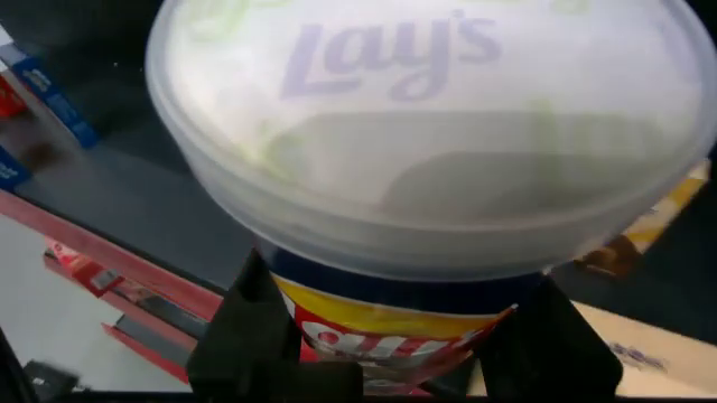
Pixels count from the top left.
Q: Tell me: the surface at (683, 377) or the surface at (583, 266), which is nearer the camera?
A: surface at (683, 377)
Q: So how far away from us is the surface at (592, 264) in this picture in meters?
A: 0.332
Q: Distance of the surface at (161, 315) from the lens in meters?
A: 0.769
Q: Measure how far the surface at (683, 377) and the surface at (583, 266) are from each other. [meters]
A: 0.220
